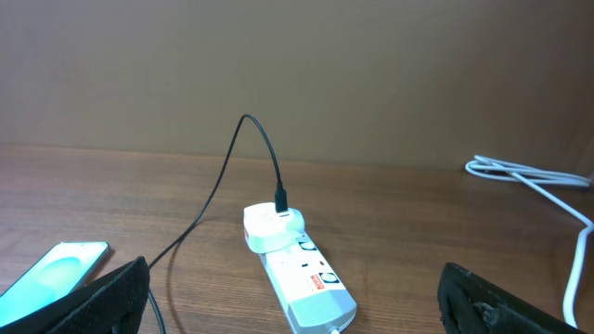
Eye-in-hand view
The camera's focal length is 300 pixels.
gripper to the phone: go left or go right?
Left.
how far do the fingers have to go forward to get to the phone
Roughly 0.173 metres.
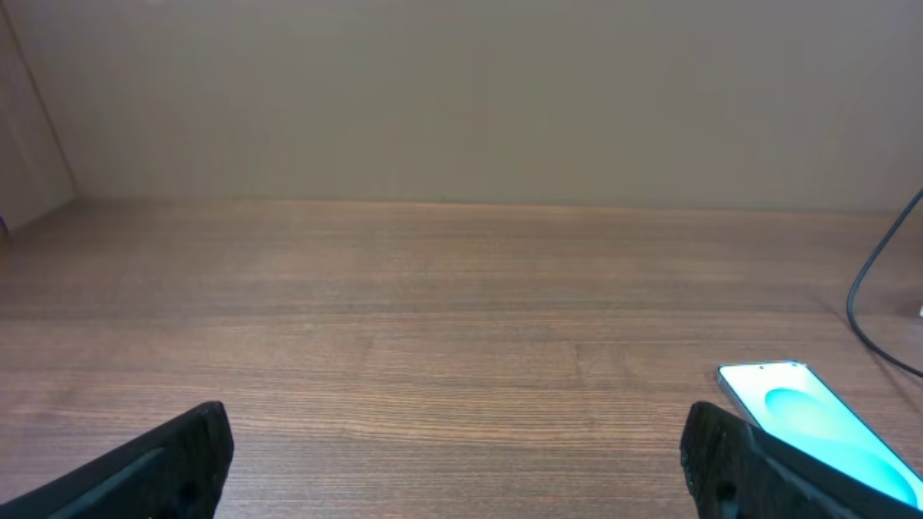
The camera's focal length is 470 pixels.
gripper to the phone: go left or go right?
Right.
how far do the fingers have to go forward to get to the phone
Roughly 0.184 metres.
